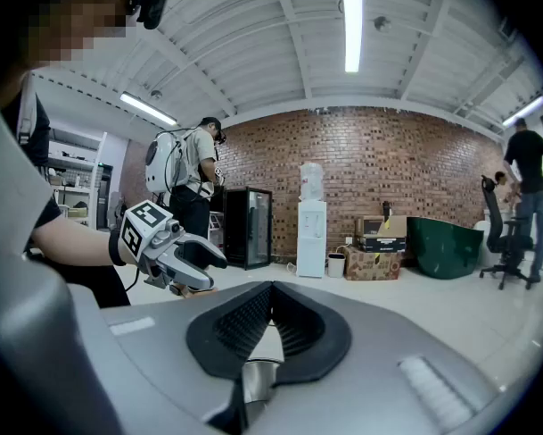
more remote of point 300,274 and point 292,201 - Point 292,201.
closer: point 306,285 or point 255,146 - Point 306,285.
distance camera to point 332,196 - 1.75 m.
